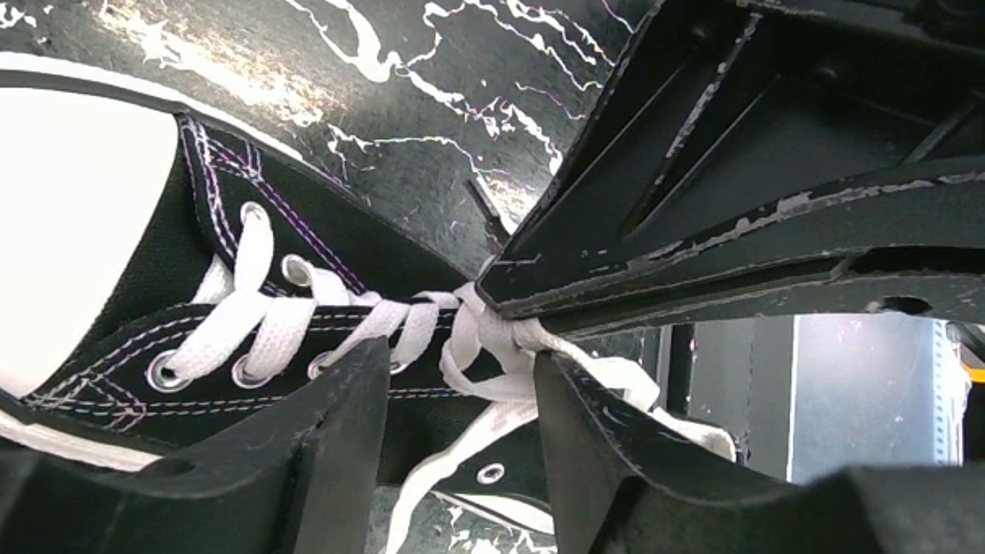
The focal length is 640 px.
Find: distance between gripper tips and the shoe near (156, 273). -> 6.8 centimeters
